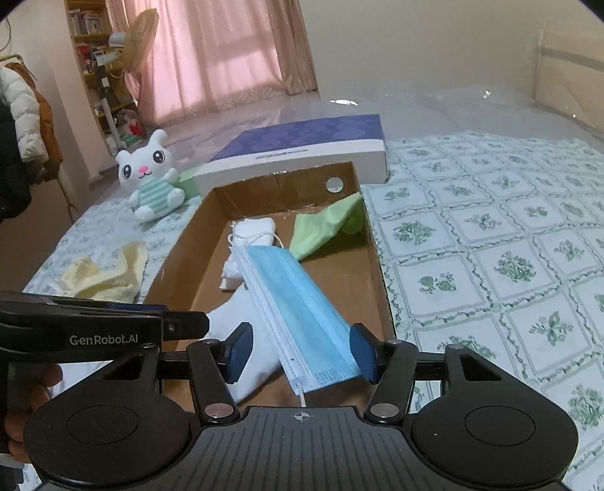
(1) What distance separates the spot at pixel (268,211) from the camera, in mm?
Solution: approx. 426mm
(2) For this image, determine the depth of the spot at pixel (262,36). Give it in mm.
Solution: approx. 1458mm
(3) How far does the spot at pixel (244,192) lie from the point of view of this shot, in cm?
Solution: approx. 40.9cm
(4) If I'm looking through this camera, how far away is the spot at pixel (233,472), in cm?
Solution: approx. 3.8cm
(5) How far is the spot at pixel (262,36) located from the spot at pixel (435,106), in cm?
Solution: approx. 139.7cm
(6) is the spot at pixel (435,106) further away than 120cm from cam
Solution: no
